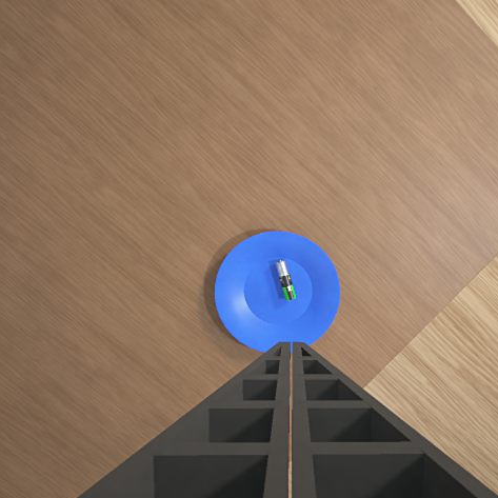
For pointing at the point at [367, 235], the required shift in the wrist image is up.
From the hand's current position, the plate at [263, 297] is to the left.
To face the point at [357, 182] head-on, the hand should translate 8.2 cm to the right and 9.8 cm up.
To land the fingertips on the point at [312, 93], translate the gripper 2.5 cm to the right, 20.4 cm up and 30.8 cm forward.
